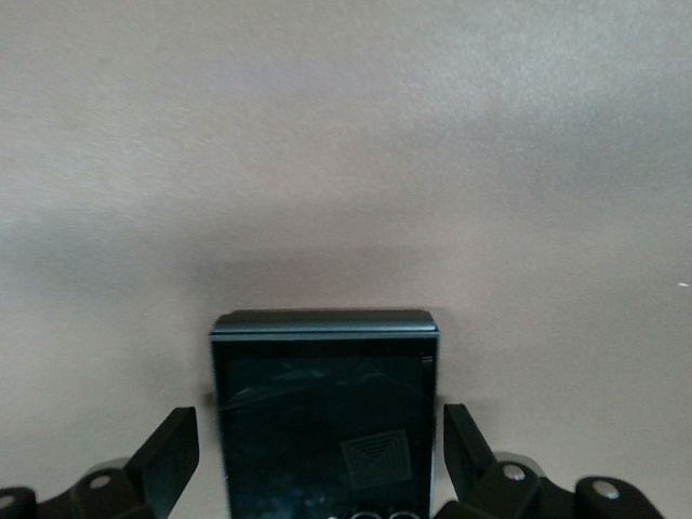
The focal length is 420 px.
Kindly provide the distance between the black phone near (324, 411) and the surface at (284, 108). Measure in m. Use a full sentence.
distance from the black phone near (324, 411) to the surface at (284, 108) is roughly 0.096 meters

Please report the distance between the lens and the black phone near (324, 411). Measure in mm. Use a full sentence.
The black phone near (324, 411) lies at roughly 133 millimeters from the camera.

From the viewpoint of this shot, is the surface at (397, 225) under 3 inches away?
no

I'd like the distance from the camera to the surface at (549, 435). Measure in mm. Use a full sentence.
The range from the camera to the surface at (549, 435) is 153 millimeters.

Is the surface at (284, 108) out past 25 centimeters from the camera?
no

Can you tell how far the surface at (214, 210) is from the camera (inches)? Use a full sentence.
Looking through the camera, the surface at (214, 210) is about 5.3 inches away.

